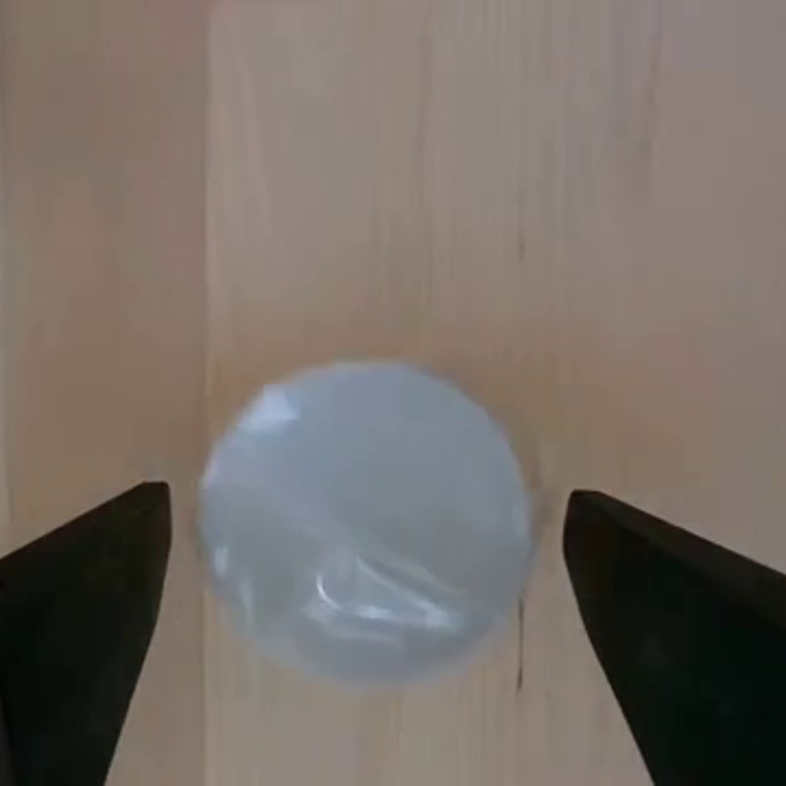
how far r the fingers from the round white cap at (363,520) approximately 1.9 cm
